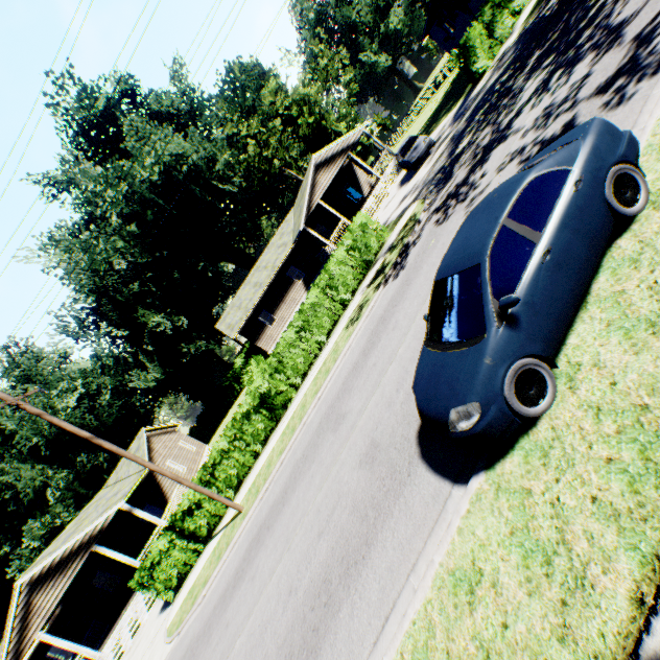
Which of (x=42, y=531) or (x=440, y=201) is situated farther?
(x=42, y=531)

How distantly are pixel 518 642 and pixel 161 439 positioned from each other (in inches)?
1255

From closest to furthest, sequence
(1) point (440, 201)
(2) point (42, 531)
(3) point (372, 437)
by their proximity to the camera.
(3) point (372, 437) → (1) point (440, 201) → (2) point (42, 531)

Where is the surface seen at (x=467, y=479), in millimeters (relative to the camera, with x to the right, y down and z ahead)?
(1939, 2114, 4696)

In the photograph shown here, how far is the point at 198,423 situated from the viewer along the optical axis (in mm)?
48706

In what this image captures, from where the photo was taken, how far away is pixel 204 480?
1552 cm

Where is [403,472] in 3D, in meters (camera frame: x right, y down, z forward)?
(1.33, 2.57, 5.99)

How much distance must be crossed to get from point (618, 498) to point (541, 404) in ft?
4.01

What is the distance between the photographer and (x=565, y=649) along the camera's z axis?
273 cm

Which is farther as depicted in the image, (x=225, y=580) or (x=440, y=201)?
(x=440, y=201)

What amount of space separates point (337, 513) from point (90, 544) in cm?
1905

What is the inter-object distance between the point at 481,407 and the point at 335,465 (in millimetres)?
5441

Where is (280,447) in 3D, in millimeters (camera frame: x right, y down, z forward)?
(-2000, 4763, 13510)

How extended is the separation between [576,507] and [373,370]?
6.69m

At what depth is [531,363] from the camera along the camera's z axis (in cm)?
403

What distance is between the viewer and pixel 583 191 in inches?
170

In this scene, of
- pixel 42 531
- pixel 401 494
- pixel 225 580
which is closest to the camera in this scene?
pixel 401 494

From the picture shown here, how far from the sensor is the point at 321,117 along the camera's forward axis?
52.2 metres

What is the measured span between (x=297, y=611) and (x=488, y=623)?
15.1ft

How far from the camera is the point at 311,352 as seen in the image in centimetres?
1799

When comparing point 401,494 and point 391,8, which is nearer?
point 401,494

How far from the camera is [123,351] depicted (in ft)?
200

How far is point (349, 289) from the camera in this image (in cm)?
1729
